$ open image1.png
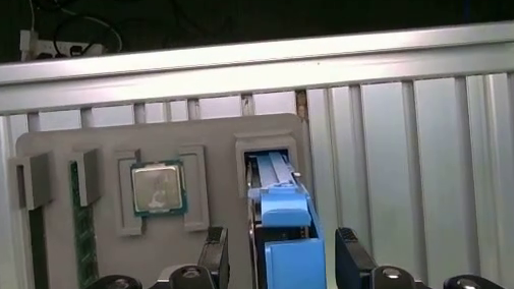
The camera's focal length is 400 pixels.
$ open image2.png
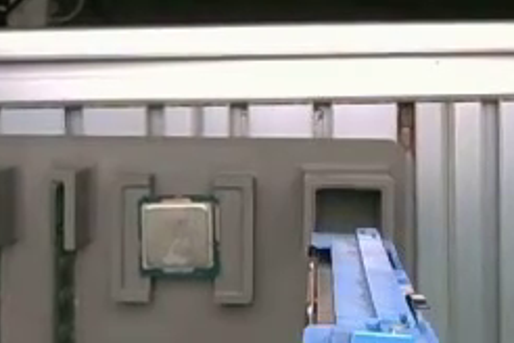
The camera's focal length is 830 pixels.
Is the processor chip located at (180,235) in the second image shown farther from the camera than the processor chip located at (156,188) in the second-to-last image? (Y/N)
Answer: Y
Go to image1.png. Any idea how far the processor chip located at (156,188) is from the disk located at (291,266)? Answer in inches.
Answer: 6 in
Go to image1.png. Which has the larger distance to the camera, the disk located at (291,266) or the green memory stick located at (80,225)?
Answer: the green memory stick
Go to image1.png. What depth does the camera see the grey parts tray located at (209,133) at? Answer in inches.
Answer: 11 in
